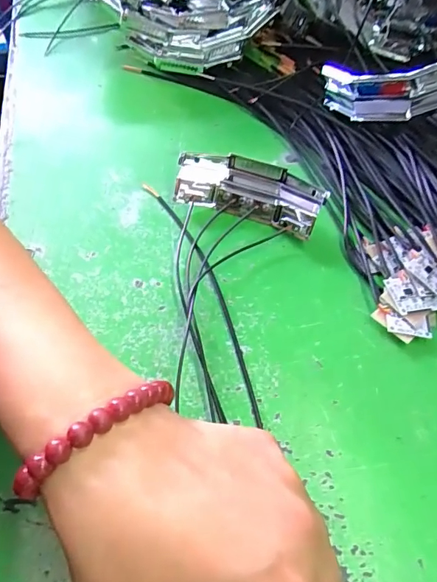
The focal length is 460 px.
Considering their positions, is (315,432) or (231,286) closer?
(315,432)

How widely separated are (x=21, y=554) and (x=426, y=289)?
0.846 ft

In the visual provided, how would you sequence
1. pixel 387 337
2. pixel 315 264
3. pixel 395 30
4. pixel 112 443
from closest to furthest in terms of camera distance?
pixel 112 443 → pixel 387 337 → pixel 315 264 → pixel 395 30

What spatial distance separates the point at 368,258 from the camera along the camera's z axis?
0.995 ft

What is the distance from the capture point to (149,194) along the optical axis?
0.331 m

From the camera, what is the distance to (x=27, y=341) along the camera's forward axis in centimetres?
17.2

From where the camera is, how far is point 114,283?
0.945ft

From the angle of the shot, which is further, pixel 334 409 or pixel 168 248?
pixel 168 248

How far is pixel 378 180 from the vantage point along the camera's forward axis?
33.9 cm

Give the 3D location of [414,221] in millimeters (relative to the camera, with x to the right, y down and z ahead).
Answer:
(131, -46, 318)

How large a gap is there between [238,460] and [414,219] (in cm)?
22.4

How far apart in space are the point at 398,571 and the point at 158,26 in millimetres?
414

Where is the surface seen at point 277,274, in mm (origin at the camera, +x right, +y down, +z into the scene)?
(37, -10, 296)

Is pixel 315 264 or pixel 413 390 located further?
pixel 315 264

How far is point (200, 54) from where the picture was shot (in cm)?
39.2

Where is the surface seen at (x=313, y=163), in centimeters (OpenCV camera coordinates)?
(7.0, -9.4, 34.8)

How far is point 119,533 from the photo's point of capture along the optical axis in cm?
13.7

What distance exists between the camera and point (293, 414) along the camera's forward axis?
9.69 inches

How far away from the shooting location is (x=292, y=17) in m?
0.408

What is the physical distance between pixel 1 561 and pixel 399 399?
0.211 meters

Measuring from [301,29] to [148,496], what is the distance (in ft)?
1.370

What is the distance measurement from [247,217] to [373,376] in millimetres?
129

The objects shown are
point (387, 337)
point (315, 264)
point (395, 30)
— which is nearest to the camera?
point (387, 337)
